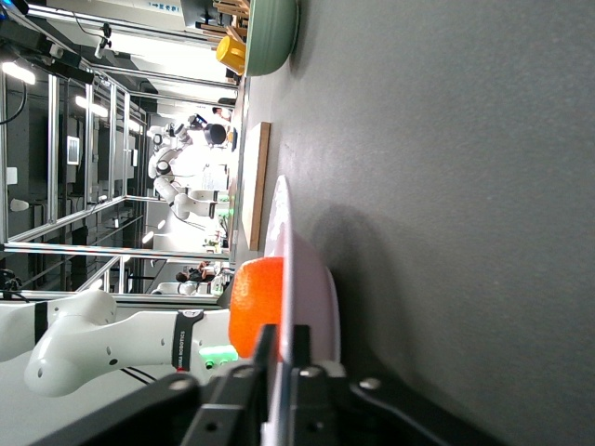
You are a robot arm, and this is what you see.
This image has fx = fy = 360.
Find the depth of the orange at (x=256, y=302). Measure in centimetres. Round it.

20 centimetres

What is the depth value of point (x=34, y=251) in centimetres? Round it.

188 centimetres

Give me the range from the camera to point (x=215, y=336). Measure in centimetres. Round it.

74 centimetres

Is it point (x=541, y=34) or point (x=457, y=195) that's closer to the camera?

Point (x=541, y=34)

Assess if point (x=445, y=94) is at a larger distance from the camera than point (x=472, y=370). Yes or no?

Yes

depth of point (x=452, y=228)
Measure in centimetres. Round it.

12 centimetres

